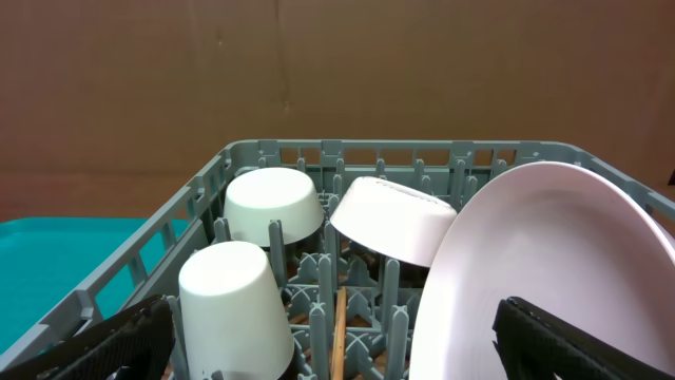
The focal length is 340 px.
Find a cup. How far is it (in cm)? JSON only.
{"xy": [235, 322], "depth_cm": 20.9}
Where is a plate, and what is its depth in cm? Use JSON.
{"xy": [554, 242], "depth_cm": 17.6}
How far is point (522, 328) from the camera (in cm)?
8.2
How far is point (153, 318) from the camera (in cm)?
8.5
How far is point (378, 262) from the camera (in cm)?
36.5
